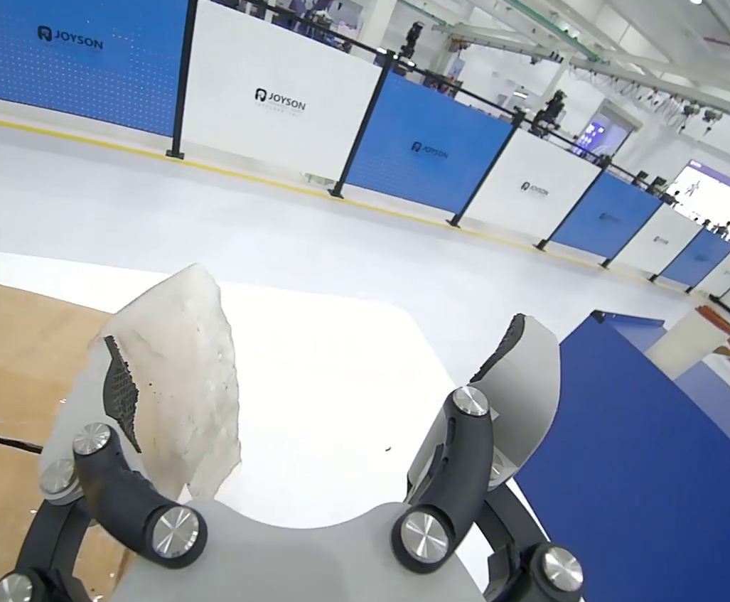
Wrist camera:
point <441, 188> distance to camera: 133.6 in
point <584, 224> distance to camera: 157.9 in
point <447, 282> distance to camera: 102.6 in
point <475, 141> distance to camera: 125.1 in
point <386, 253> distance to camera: 102.5 in
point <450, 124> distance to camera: 120.2 in
